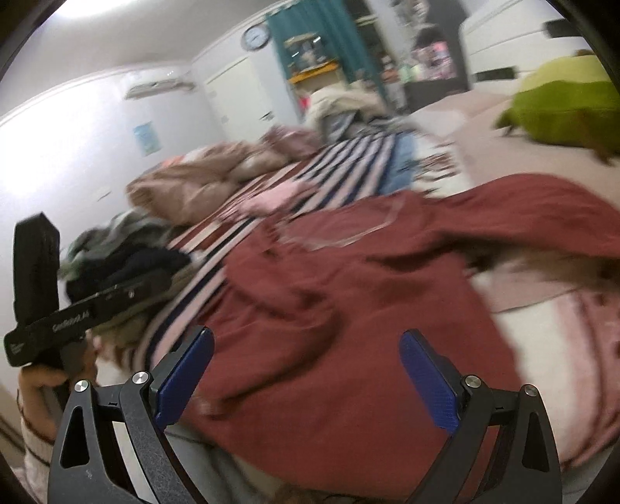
Tell me the depth offset from pixel (282,435) to pixel (353,349). Give it in m. Roughly is fine. Answer: 0.04m
Between pixel (166,403) and pixel (335,235), which is further from where the shot was taken? Answer: Pixel (335,235)
Who's closer to the camera, pixel (176,329) or pixel (371,279)? Answer: Pixel (371,279)
I want to know how far pixel (430,176) is from the camera. Give it in m. Roughly is fine. Answer: 0.45m
